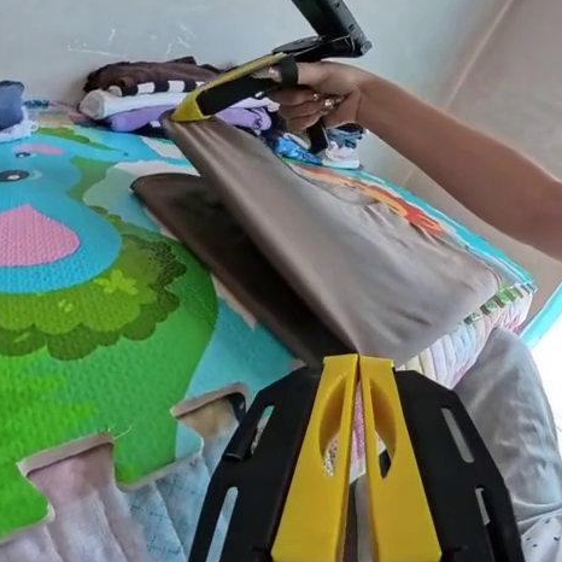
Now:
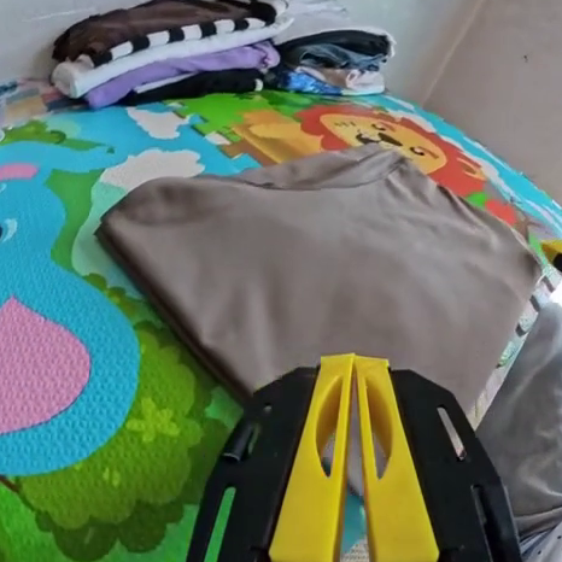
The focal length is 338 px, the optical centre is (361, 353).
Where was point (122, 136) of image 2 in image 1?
[136, 150]
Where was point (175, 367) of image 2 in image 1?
[147, 260]
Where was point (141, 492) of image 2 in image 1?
[84, 319]
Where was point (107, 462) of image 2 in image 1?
[65, 297]
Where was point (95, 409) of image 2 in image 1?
[71, 267]
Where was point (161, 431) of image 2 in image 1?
[120, 289]
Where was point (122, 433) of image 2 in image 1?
[87, 284]
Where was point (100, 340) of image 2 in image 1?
[92, 236]
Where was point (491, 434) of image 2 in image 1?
hidden
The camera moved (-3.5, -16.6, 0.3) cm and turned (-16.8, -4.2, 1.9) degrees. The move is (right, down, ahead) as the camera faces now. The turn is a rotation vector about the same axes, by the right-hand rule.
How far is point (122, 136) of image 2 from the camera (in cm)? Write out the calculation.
In image 1: (136, 150)
Lens distortion: too large to triangulate
Depth by eye ≈ 39.6 cm
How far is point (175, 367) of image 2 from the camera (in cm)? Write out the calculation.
In image 1: (147, 260)
Lens distortion: too large to triangulate
Depth by eye ≈ 24.3 cm
